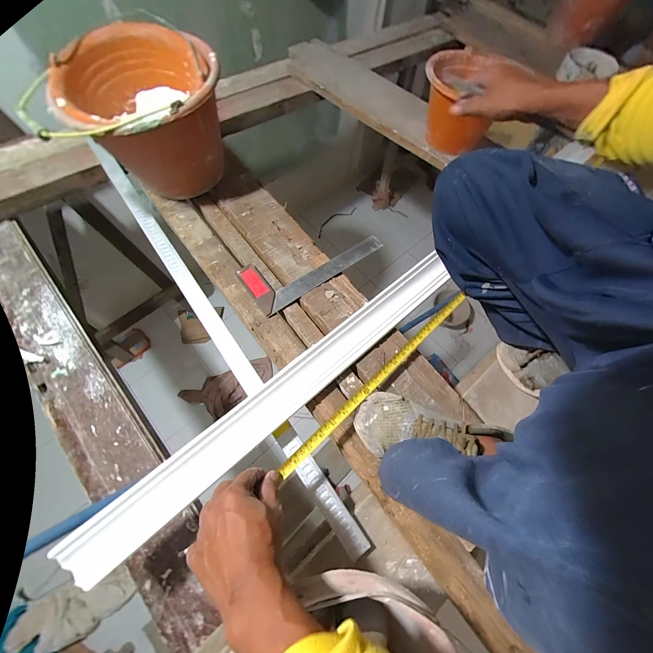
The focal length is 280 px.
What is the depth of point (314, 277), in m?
0.584
